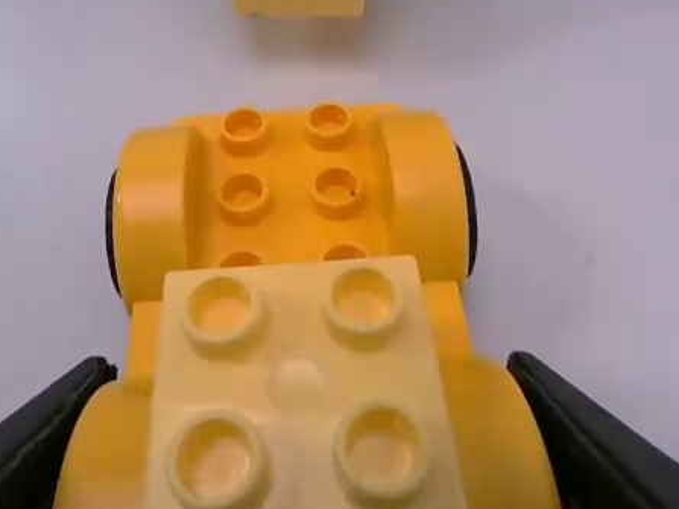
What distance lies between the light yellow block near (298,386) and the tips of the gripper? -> Close to 3.1cm.
